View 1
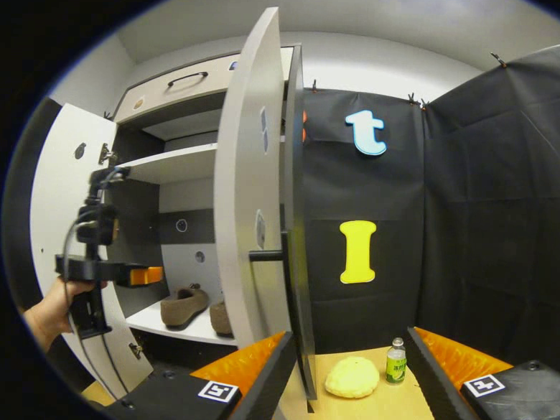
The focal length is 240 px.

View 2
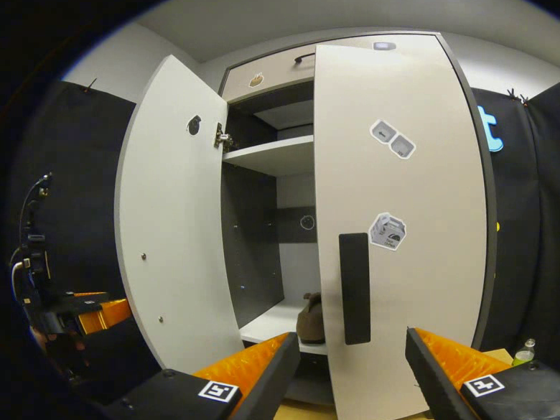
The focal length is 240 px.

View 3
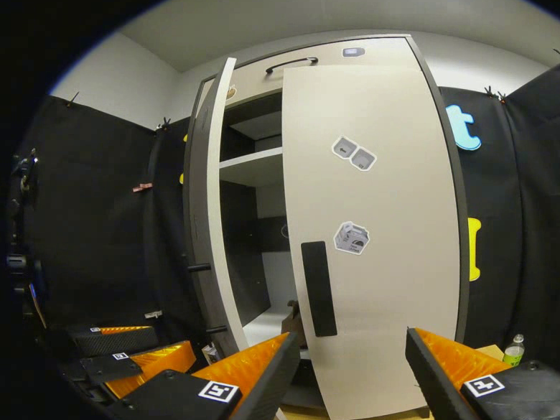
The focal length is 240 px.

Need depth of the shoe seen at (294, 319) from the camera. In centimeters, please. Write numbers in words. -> Forty-one centimetres
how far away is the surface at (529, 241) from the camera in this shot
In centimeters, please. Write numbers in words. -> Fifty-four centimetres
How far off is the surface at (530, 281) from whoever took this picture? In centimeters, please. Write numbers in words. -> Fifty centimetres
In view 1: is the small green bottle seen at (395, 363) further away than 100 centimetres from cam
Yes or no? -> No
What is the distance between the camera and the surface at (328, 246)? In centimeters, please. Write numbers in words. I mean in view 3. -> Thirty-one centimetres
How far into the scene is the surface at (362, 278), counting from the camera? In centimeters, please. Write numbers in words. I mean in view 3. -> Twenty-nine centimetres
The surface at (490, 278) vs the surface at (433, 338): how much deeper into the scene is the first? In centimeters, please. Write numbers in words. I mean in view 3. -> Fifty-six centimetres
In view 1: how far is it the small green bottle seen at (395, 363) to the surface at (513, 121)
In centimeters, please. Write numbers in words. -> Ninety-nine centimetres
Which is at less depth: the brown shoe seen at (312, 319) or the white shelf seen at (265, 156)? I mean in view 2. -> The brown shoe
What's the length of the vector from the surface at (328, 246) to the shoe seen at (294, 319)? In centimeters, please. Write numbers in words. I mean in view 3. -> Twenty-two centimetres
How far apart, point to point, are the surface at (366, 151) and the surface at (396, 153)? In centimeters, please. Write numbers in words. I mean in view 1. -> Sixteen centimetres
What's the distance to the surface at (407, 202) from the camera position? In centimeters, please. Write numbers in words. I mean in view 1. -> Ninety-five centimetres
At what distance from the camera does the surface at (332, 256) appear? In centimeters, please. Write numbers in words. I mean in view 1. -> Ninety-seven centimetres
